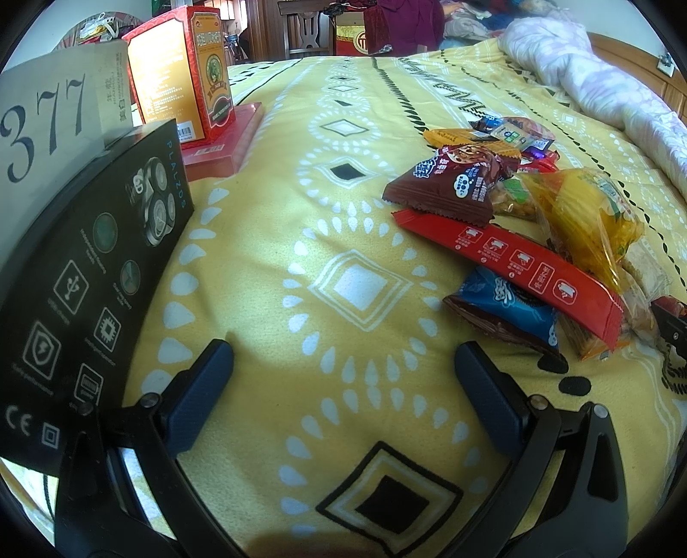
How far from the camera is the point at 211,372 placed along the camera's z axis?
0.257 ft

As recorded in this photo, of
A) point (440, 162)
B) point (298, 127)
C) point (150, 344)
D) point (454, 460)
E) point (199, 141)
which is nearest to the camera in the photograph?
point (454, 460)

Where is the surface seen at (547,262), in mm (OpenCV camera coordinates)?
(92, -5, 89)

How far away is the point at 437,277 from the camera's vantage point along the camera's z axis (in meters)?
0.120

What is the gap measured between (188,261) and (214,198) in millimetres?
59

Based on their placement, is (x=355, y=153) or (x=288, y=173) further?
(x=355, y=153)

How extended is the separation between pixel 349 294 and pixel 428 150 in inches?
6.93

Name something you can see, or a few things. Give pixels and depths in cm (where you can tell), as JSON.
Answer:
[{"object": "blue packet", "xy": [502, 309], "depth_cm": 9.2}, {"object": "brown packet", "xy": [451, 183], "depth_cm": 12.6}, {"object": "long red packet", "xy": [515, 262], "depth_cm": 9.6}, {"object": "flat red box", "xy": [227, 142], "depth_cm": 20.1}, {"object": "black box", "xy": [81, 266]}]

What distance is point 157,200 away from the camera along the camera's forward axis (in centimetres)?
11.7

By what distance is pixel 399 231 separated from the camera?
0.140 meters

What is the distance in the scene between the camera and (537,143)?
0.226m

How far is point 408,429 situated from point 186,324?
0.324 ft

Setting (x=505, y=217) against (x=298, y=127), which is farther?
(x=298, y=127)

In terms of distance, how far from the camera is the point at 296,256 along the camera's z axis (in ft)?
0.419

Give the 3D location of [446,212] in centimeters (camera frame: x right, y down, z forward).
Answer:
(5.6, -3.2, 12.8)

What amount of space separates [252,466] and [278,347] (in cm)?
4.6

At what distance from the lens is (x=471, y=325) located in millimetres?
97

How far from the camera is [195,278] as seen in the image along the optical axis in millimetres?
118
